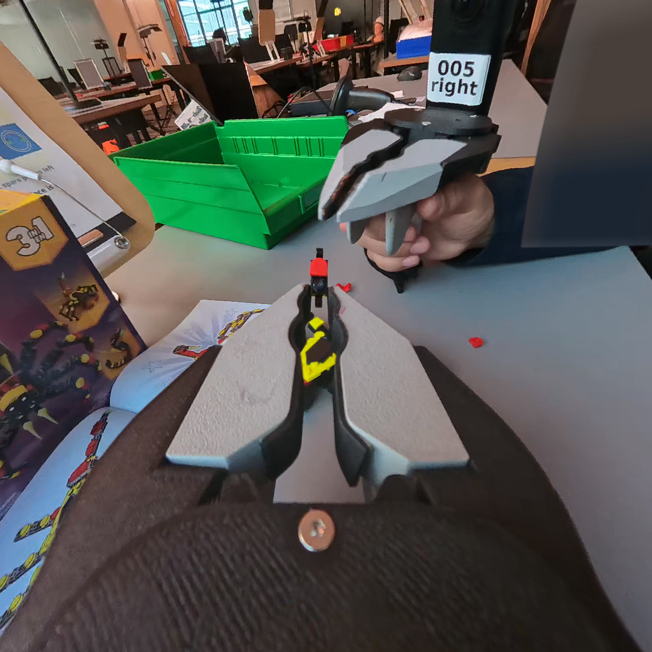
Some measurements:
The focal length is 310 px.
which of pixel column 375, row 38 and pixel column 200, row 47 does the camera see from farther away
pixel column 375, row 38
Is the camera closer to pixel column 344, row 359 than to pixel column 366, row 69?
yes
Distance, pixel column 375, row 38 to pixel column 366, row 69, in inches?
14.9 inches
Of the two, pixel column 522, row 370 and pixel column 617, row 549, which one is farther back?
pixel column 522, row 370
